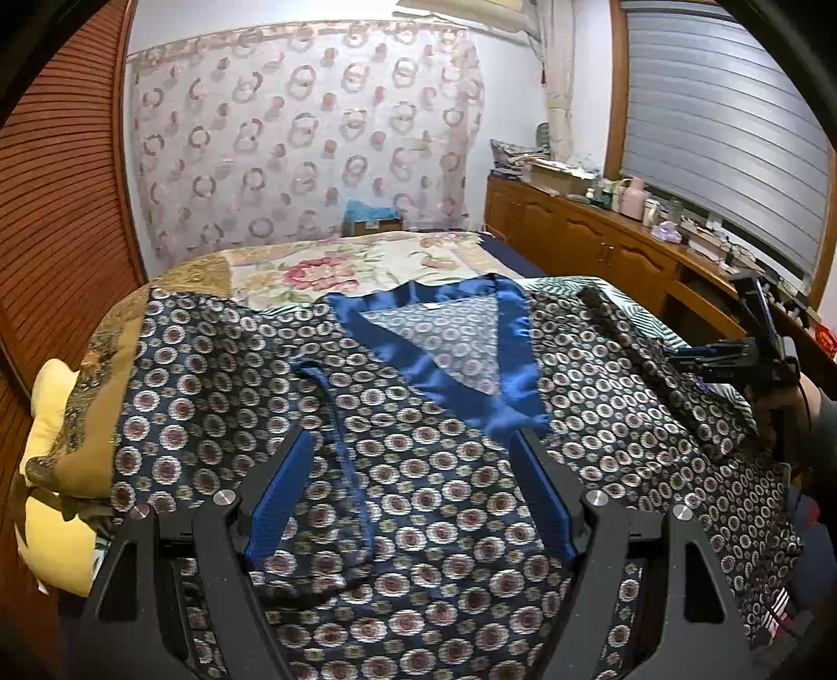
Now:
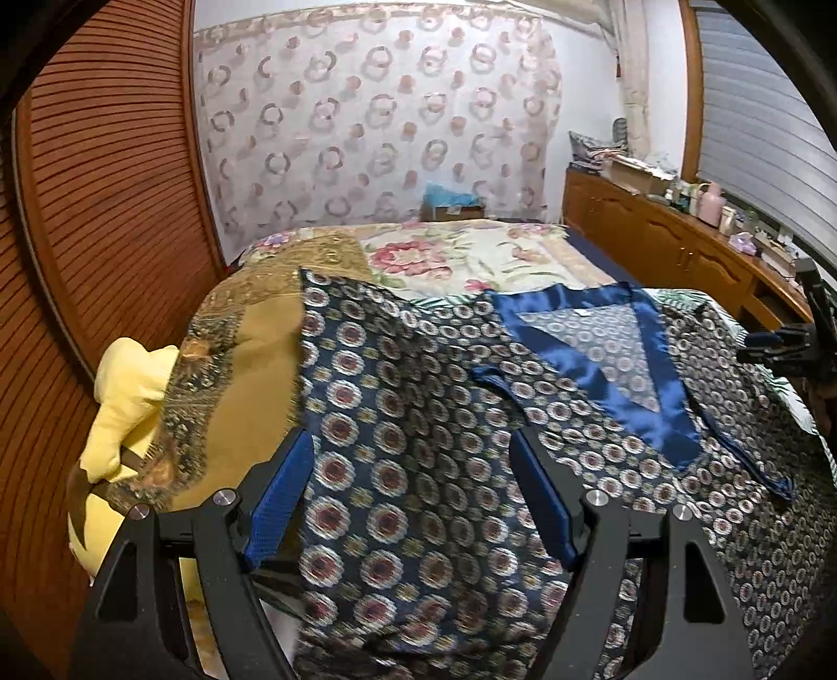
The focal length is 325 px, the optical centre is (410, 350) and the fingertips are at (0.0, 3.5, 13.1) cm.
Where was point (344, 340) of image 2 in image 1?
[167, 339]
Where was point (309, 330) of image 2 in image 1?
[144, 333]
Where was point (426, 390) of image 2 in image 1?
[240, 380]
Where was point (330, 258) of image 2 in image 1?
[195, 277]
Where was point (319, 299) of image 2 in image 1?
[155, 310]
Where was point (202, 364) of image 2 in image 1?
[93, 370]
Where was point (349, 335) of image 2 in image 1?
[171, 335]
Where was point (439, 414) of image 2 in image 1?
[248, 399]
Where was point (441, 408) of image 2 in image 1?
[253, 395]
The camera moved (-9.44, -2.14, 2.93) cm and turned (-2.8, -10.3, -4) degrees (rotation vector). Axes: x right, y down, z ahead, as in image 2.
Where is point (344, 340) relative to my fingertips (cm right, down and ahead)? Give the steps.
In image 1: (167, 339)
Lens distortion: too large to triangulate
Depth ≈ 17.2 cm
Right of the camera = (x - centre x) * depth / focal length = (344 - 410) * 17.2 / 325 = -3.5 cm
Down from the camera = (y - centre y) * depth / focal length = (340 - 350) * 17.2 / 325 = -0.5 cm
From the fingertips = (right, down, depth) - fingertips = (-3.5, -0.5, 17.2) - (0.0, 3.5, 13.1) = (-3.5, -4.0, 4.1) cm
Between the fingers? no
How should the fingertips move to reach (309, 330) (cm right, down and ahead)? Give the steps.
In image 1: (144, 333)
Lens distortion: too large to triangulate
Depth ≈ 16.5 cm
Right of the camera ≈ -5.3 cm
Down from the camera ≈ -1.1 cm
From the fingertips = (right, down, depth) - fingertips = (-5.3, -1.1, 16.5) - (0.0, 3.5, 13.1) = (-5.3, -4.6, 3.4) cm
Between the fingers? no
